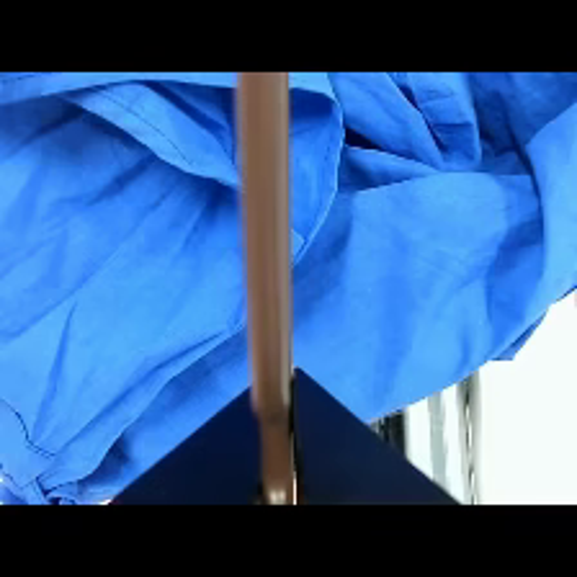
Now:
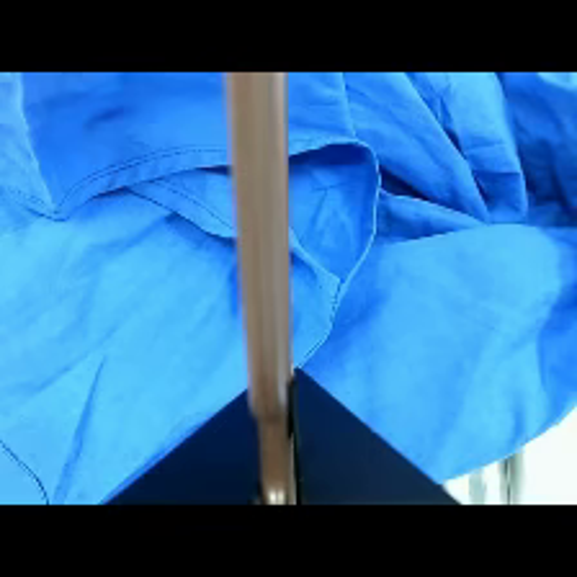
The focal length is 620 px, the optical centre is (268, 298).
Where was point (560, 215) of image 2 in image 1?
[516, 163]
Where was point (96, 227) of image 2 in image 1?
[69, 179]
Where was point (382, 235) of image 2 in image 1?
[343, 185]
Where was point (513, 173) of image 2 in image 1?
[467, 124]
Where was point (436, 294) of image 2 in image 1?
[392, 239]
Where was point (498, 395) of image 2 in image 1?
[450, 332]
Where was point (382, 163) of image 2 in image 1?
[344, 117]
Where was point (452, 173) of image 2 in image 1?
[407, 126]
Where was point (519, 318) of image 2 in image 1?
[470, 260]
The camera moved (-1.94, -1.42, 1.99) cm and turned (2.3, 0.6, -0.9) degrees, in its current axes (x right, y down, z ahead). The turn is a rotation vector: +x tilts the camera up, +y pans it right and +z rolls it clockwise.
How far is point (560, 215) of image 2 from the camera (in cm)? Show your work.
In image 1: (516, 163)
Lens distortion: small
With the camera's turn undone = (516, 163) rotated by (-2.3, -0.6, 0.9) degrees = (508, 193)
Shift in x = 508 - 560 = -52 px
Pixels from centre = 508 - 268 = 240 px
Depth = (focal length * move right - pixels from centre * move ahead) / shift = (620 * (-1.94) - 240 * 1.99) / (-52) = (-1202.8 - 477.6) / (-52) = -1680.4 / (-52) = 32.3 cm
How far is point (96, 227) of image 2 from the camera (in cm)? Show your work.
In image 1: (69, 179)
Lens distortion: small
With the camera's turn undone = (69, 179) rotated by (-2.3, -0.6, 0.9) degrees = (65, 201)
Shift in x = 65 - 96 = -31 px
Pixels from centre = 65 - 268 = -203 px
Depth = (focal length * move right - pixels from centre * move ahead) / shift = (620 * (-1.94) - (-203) * 1.99) / (-31) = (-1202.8 - (-403.97)) / (-31) = -798.83 / (-31) = 25.8 cm
